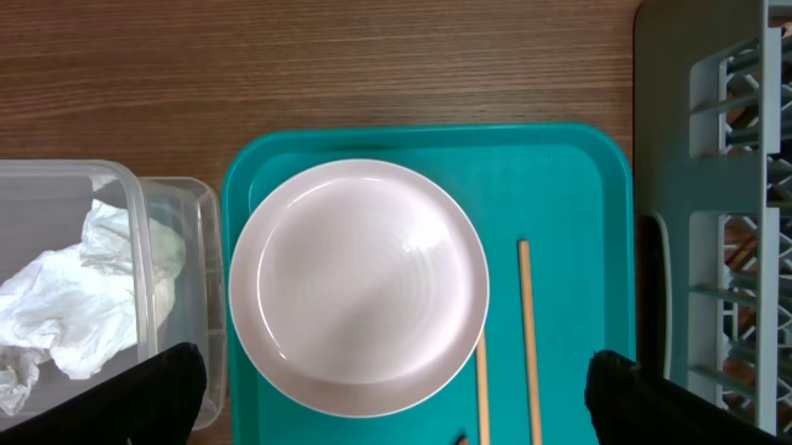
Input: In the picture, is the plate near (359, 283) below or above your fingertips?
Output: Above.
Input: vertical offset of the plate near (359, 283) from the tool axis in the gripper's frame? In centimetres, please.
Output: Down 10.2 centimetres.
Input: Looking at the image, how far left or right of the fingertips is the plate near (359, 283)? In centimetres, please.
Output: Left 2.8 centimetres.
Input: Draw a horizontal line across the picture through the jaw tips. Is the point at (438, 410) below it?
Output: Yes.
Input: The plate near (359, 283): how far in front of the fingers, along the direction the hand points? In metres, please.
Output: 0.182 metres.
